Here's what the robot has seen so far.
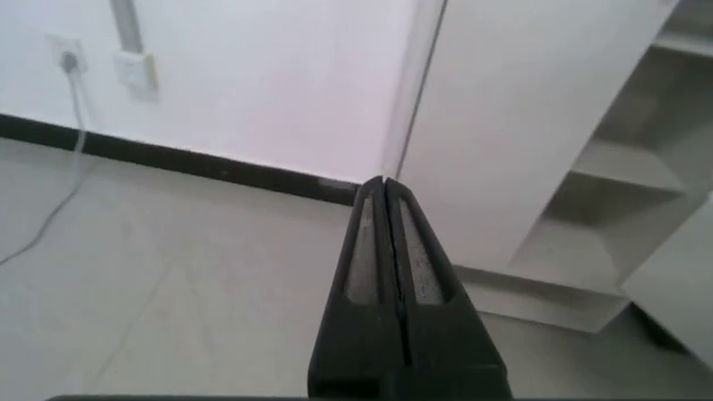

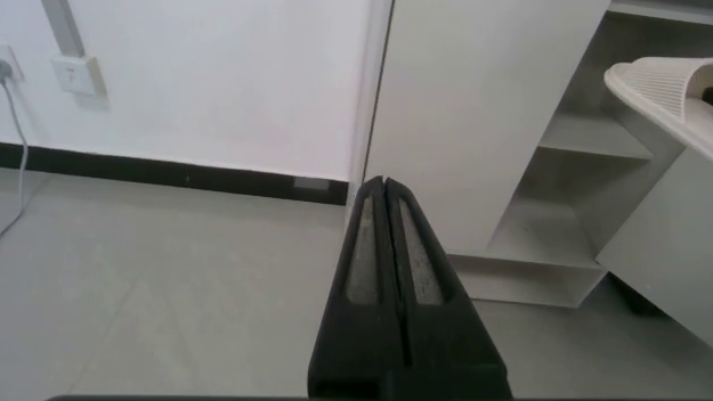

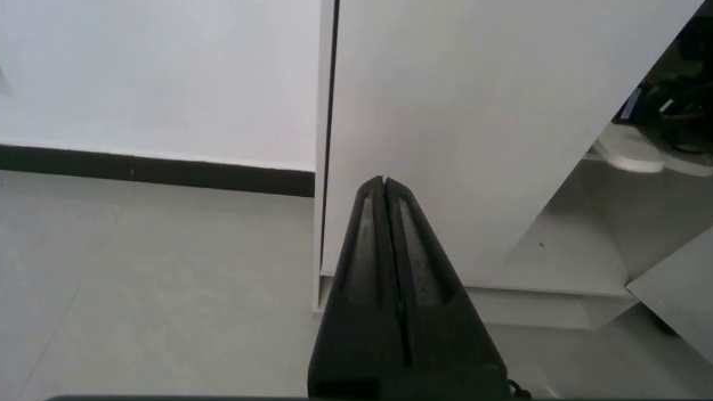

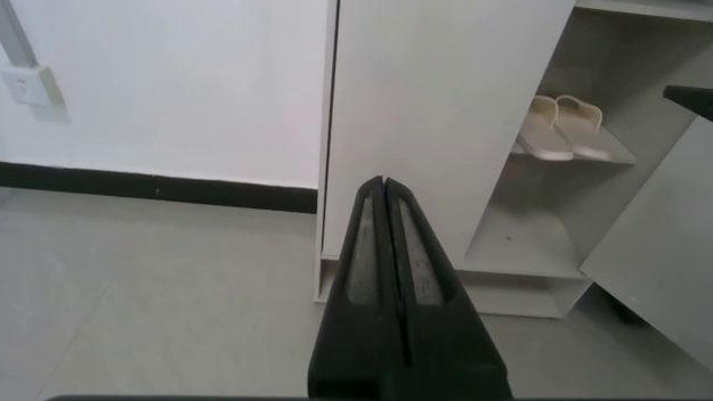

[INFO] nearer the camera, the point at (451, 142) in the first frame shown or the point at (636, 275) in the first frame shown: The point at (451, 142) in the first frame shown
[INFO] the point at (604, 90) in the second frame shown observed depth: 26.2 in
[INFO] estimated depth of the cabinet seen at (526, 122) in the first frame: 18.4 in
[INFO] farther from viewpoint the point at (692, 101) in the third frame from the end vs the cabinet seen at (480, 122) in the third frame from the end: The cabinet seen at (480, 122) in the third frame from the end
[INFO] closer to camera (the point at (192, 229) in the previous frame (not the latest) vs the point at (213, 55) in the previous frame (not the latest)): The point at (213, 55) in the previous frame (not the latest)
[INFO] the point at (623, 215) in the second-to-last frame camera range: 21.1 in
